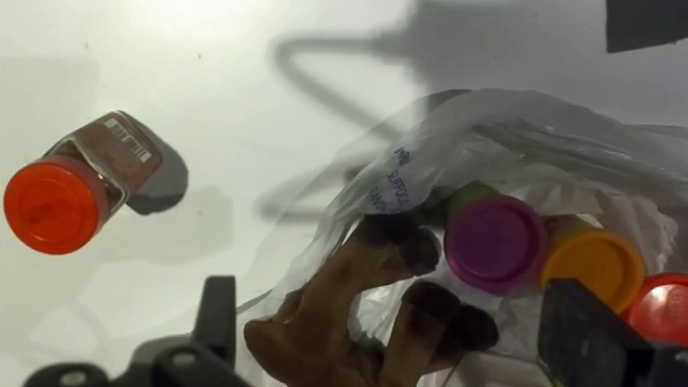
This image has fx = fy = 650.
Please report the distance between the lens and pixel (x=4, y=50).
36.1 cm.
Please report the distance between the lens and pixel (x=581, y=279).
35.2 cm.
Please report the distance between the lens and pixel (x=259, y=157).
38.2 cm.
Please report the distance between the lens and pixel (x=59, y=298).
40.9 cm.
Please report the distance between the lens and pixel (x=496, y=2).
36.0 cm.
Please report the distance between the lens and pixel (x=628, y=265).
35.0 cm.
